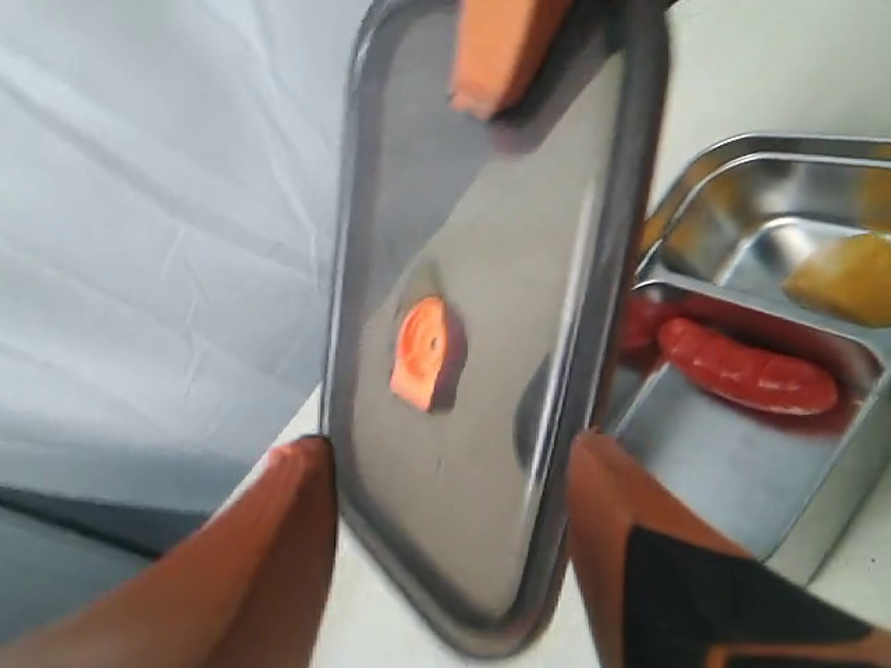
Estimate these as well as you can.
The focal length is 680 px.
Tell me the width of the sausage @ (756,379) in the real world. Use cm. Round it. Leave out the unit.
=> 3
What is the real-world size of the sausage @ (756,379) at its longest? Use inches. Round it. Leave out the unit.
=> 3
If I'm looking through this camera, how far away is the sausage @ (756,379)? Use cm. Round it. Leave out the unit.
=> 32
